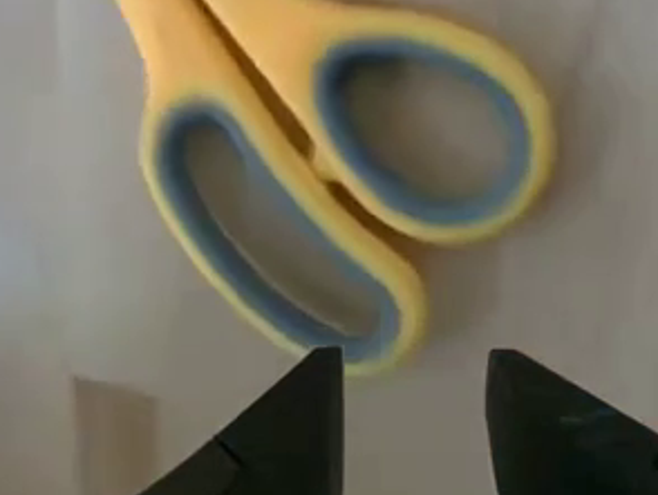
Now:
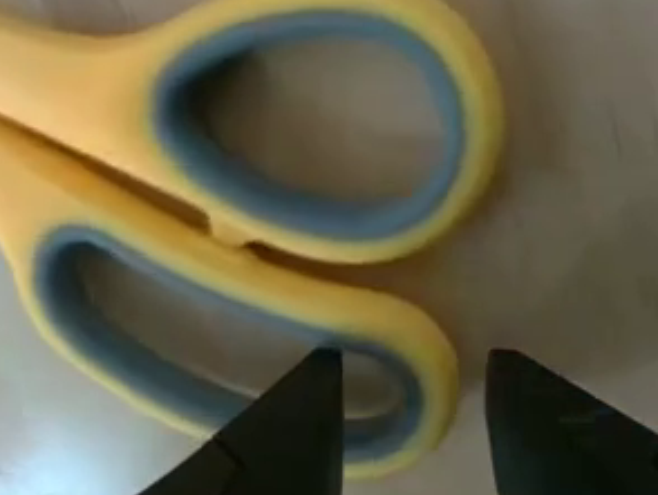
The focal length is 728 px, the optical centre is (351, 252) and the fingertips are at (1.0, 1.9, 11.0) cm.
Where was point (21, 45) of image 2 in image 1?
out of view
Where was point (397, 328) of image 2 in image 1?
[401, 285]
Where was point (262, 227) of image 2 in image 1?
[350, 176]
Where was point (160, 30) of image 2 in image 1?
[349, 10]
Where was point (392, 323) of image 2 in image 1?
[399, 281]
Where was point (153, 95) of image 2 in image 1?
[323, 51]
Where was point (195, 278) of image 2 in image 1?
[285, 184]
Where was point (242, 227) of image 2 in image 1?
[336, 169]
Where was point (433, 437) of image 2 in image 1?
[396, 360]
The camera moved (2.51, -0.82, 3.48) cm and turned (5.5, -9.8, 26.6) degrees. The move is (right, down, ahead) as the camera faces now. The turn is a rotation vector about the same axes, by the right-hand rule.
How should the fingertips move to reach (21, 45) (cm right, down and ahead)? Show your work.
Match in image 1: out of view, so can't triangulate
Depth by eye ~ 9.6 cm
Right of the camera = (x - centre x) * depth / focal length = (21 - 351) * 9.6 / 728 = -4.4 cm
Down from the camera = (y - centre y) * depth / focal length = (45 - 252) * 9.6 / 728 = -2.7 cm
From the fingertips = (right, down, depth) - fingertips = (-4.4, -2.7, 9.6) - (1.0, 1.9, 11.0) = (-5.4, -4.6, -1.4) cm
Between the fingers? no
